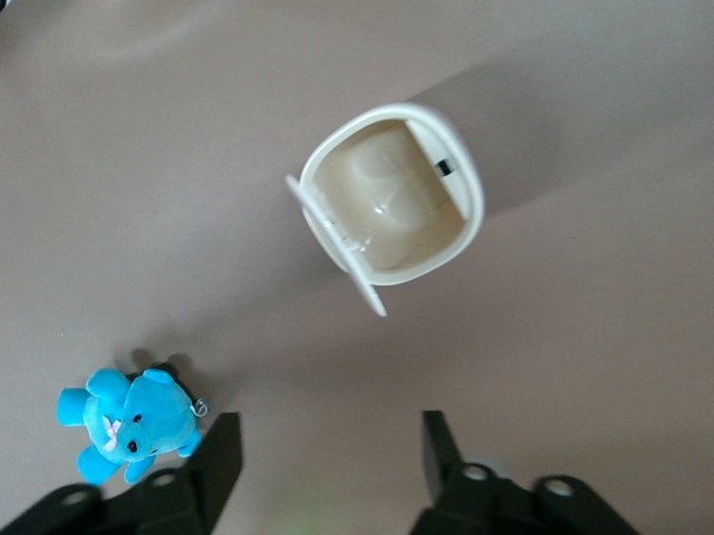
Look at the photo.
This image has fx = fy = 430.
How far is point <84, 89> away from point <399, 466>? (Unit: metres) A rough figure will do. 0.64 metres.
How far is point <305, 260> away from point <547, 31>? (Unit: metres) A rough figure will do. 0.34 metres.
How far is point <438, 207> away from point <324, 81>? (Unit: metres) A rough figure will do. 0.17 metres.
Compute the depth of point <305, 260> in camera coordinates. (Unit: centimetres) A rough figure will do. 52 centimetres.
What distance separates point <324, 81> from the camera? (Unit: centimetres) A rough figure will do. 44 centimetres.
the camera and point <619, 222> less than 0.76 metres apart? Yes.
